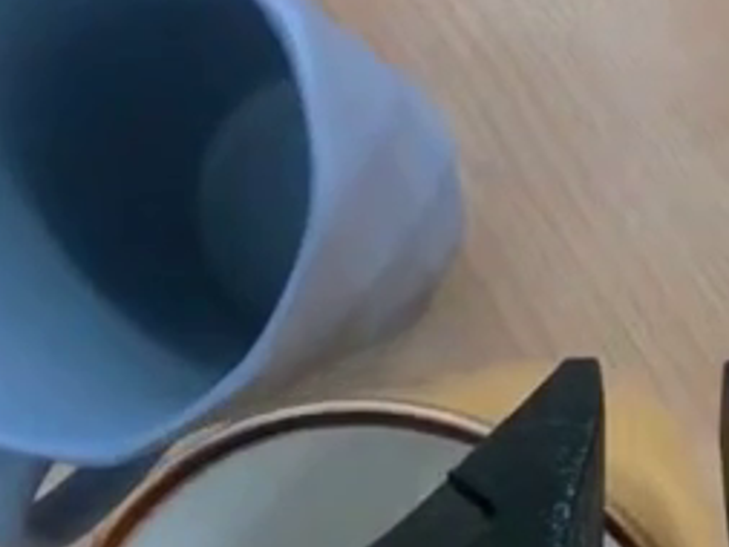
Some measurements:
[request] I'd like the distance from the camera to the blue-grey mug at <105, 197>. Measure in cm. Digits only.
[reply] 21.9
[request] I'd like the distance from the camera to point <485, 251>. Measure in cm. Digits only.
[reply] 23.0
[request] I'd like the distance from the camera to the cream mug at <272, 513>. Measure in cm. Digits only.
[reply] 12.2
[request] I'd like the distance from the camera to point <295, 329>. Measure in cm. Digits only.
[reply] 14.4
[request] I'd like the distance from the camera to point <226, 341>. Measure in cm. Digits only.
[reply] 23.3
